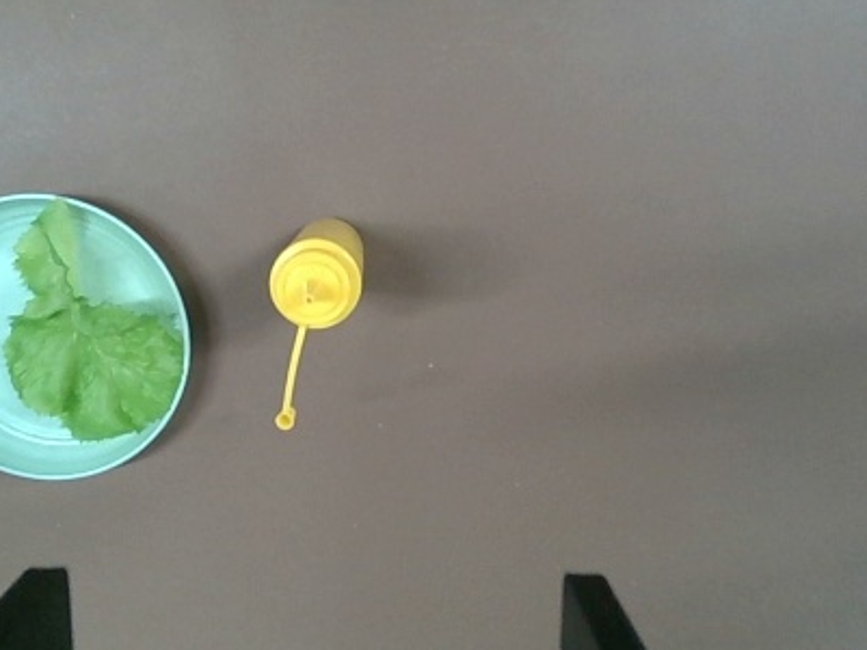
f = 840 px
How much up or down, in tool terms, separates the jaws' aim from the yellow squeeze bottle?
37 millimeters up
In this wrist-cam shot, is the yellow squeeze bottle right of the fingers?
no
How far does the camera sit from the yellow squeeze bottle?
428 millimeters
